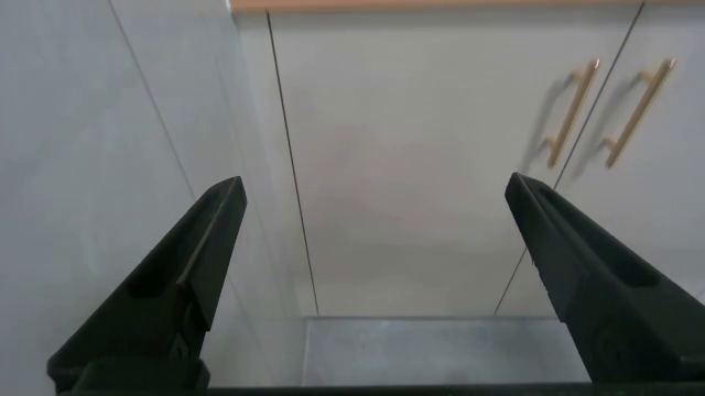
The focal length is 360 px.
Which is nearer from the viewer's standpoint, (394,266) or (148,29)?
(148,29)

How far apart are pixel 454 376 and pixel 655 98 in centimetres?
66.5

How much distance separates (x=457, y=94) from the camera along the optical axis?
421 millimetres

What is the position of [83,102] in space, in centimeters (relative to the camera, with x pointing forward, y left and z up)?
(16.9, 12.8, 4.6)

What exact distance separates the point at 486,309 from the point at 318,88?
59.8 centimetres

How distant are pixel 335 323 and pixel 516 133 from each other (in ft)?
2.08

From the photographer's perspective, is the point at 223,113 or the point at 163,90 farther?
the point at 223,113

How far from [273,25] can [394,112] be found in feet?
0.55

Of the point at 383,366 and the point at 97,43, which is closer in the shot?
the point at 97,43

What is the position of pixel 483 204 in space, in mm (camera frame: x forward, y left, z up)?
(545, -201, -6)

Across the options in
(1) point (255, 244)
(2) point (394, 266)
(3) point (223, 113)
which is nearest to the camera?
(3) point (223, 113)

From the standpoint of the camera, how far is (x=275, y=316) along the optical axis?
1.791ft

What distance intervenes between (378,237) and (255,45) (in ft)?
1.12

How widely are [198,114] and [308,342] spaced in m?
0.71

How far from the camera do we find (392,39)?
1.235 feet

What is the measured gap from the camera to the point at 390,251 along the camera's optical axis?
2.023 ft

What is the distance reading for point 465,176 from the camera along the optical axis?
0.51 metres

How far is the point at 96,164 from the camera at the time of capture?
181mm

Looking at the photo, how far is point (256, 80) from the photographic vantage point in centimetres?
40.3

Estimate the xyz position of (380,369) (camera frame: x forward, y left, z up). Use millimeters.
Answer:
(820, -68, -389)

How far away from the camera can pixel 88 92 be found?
0.17 meters

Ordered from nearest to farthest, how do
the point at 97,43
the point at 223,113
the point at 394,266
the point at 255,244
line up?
the point at 97,43 → the point at 223,113 → the point at 255,244 → the point at 394,266

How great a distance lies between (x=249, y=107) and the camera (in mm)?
401
